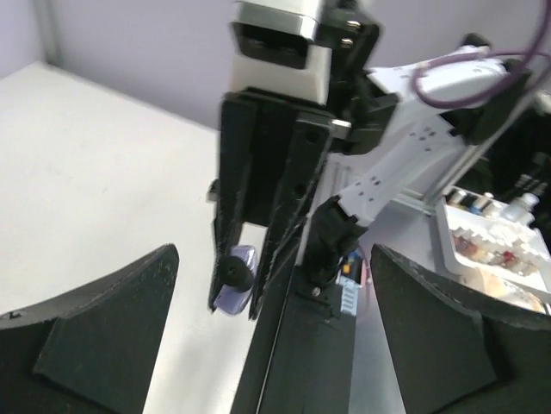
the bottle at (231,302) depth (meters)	0.192
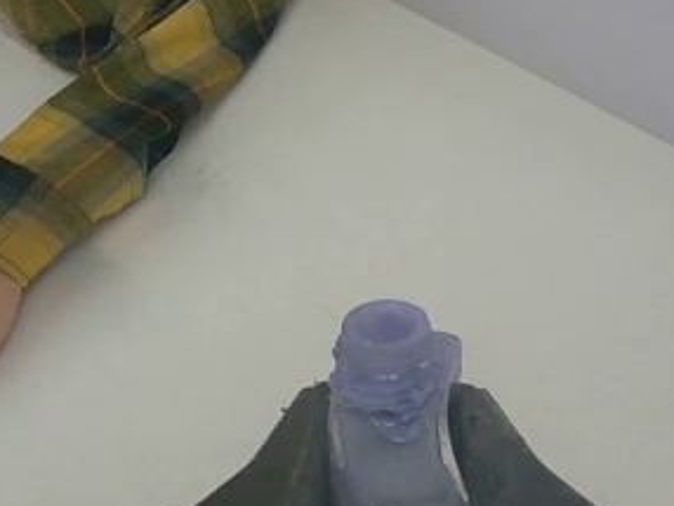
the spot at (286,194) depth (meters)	0.591
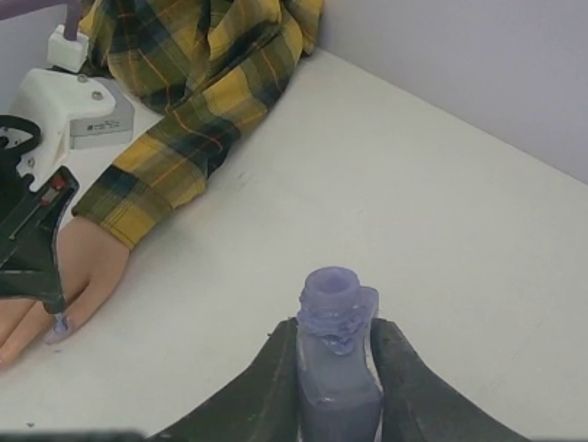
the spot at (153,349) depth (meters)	0.468
